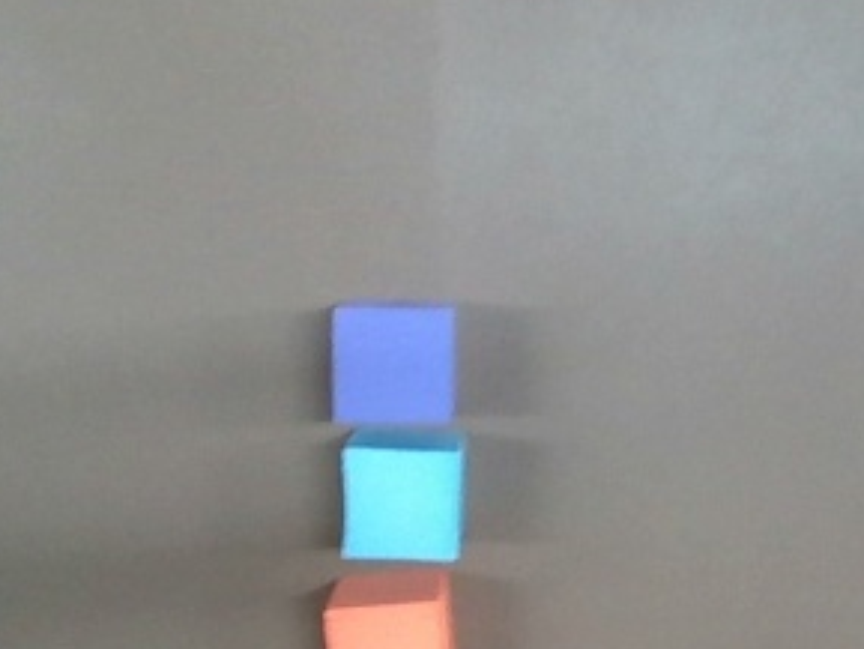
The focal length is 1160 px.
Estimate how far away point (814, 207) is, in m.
0.652
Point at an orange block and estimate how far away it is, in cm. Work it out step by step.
Position in the image: (384, 620)
Edge pixels: (328, 645), (453, 635)
Span in the image = √((453 - 328)² + (645 - 635)²) = 125 px
True span ≈ 6.8 cm
Depth = focal length · true span / span in the image = 1160 · 6.8 / 125 = 63.1 cm
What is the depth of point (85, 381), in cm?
65.2
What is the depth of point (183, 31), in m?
0.616
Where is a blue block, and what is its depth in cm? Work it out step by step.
Position in the image: (405, 477)
Edge pixels: (343, 492), (463, 497)
Span in the image = √((463 - 343)² + (497 - 492)²) = 120 px
True span ≈ 6.3 cm
Depth = focal length · true span / span in the image = 1160 · 6.3 / 120 = 60.9 cm
